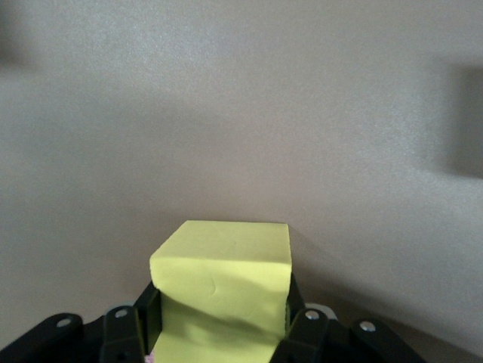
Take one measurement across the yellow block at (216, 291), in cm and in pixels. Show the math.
Real span ≈ 5.5 cm
Opposite edges: (162, 291), (287, 291)
Apparent span = 287 - 162 = 125 px
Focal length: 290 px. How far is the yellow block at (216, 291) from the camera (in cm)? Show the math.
Depth = focal length * real span / apparent span = 290 * 5.5 / 125 = 12.8 cm
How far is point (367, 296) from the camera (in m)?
0.183
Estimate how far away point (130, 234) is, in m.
0.192
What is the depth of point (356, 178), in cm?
17.3
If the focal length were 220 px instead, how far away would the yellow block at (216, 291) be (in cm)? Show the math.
Depth = focal length * real span / apparent span = 220 * 5.5 / 125 = 9.7 cm
